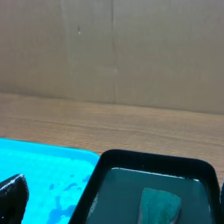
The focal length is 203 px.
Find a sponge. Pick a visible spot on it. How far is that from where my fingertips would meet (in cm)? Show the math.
Where the fingertips would meet: pixel (122, 185), depth ≈ 9.5 cm
Sponge: pixel (159, 205), depth ≈ 26.3 cm
Ahead = object depth − fingertip depth = 26.3 − 9.5 = 16.8 cm
Right of the fingertips ≈ 4.8 cm
Down from the fingertips ≈ 8.9 cm
Straight-line distance = √(ahead² + right² + down²) = √(16.8² + 4.8² + 8.9²) = 19.6 cm
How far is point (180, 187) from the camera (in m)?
0.328
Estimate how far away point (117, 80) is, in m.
0.623
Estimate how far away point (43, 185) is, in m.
0.331
